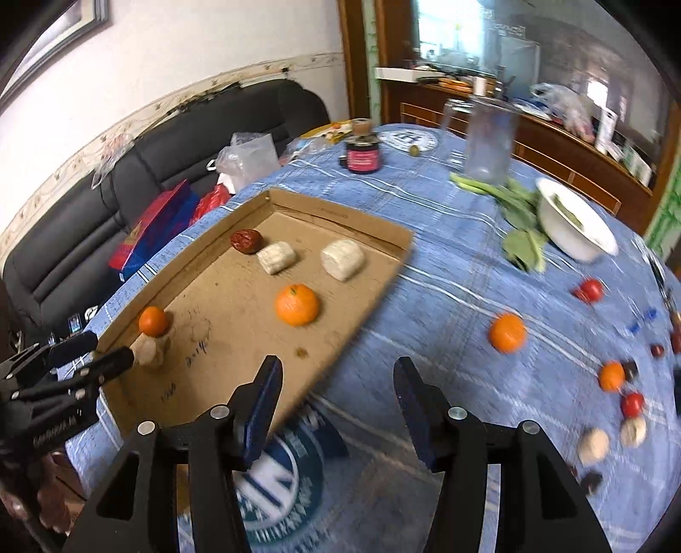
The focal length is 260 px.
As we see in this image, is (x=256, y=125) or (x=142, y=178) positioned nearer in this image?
(x=142, y=178)

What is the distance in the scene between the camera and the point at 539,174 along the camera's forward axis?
1.217 feet

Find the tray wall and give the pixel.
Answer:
(366, 306)

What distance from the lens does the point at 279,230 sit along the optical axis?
0.310 meters

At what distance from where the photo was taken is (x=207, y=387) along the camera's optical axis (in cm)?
19.1

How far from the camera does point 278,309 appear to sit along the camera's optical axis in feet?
0.690

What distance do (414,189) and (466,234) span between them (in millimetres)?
116

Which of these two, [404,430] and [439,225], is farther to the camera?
[439,225]

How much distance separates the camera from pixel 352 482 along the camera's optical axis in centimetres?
14.2

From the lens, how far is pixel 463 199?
327 millimetres

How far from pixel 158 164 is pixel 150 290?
88.7 centimetres

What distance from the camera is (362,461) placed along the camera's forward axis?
0.151 m

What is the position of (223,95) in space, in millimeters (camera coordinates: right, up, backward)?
(-512, 895, -847)

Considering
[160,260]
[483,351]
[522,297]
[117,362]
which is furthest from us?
[160,260]

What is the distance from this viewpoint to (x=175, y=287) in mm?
258

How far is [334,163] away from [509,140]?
0.290m

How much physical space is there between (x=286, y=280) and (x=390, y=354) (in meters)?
0.123

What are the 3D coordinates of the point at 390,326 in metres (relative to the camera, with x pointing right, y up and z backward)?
(0.046, -0.029, -0.217)
